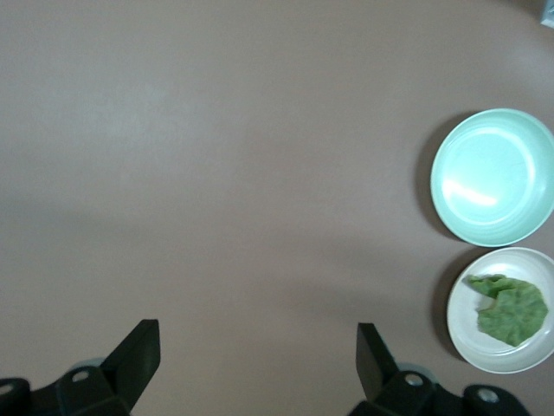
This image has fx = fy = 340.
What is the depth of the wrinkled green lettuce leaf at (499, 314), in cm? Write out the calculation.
Actual size ≈ 9.5 cm
Edges: (490, 335), (515, 279)
Size in the image = √((515 − 490)² + (335 − 279)²) = 61 px
Depth = focal length × actual size / size in the image = 340 × 9.5 / 61 = 53.0 cm
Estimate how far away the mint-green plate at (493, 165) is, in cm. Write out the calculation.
Actual size ≈ 19.8 cm
Edges: (492, 109), (492, 246)
Size in the image = 246 − 109 = 137 px
Depth = focal length × actual size / size in the image = 340 × 19.8 / 137 = 49.1 cm
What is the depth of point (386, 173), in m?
0.50
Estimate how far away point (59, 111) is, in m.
0.46
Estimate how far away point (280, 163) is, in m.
0.48
